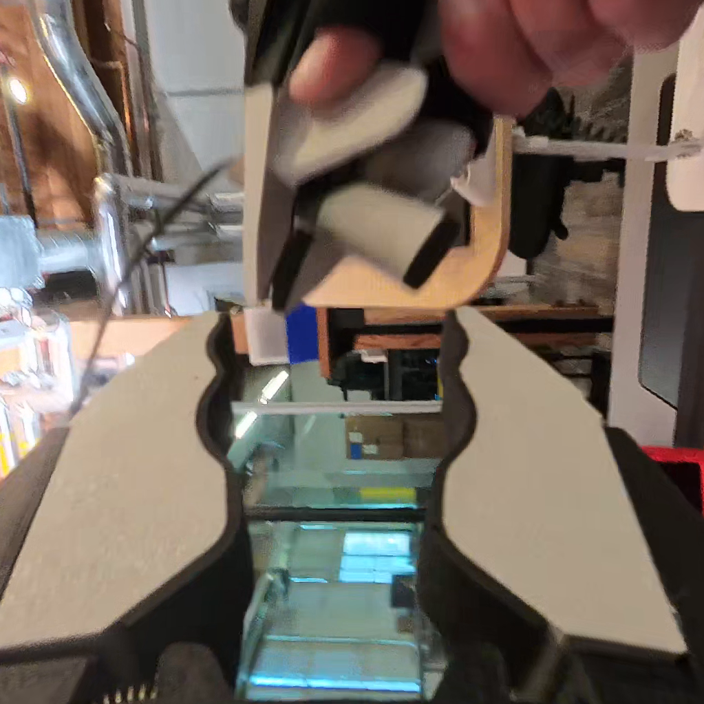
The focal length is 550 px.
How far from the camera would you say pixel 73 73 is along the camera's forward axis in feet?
10.130

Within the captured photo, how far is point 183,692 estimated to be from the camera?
2.08 inches

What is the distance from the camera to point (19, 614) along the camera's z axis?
0.062 metres

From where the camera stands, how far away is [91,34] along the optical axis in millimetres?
4078

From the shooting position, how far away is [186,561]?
2.66 inches

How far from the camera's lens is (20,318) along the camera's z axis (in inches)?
101.98
